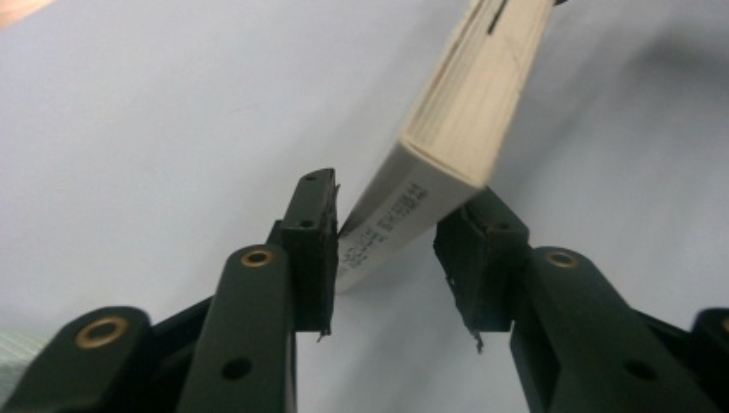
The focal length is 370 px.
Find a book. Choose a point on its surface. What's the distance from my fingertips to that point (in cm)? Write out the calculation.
Where the fingertips would meet: pixel (396, 231), depth: about 11.4 cm
Book: pixel (434, 171), depth: about 7.2 cm
Ahead = object depth - fingertip depth = 7.2 - 11.4 = -4.2 cm
Right of the fingertips: about 0.4 cm
Down from the fingertips: about -1.4 cm
Distance = sqrt(ahead^2 + right^2 + down^2) = sqrt((-4.2)^2 + 0.4^2 + (-1.4)^2) = 4.4 cm
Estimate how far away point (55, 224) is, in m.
0.197
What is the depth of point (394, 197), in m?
0.083
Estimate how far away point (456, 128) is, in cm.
7.4
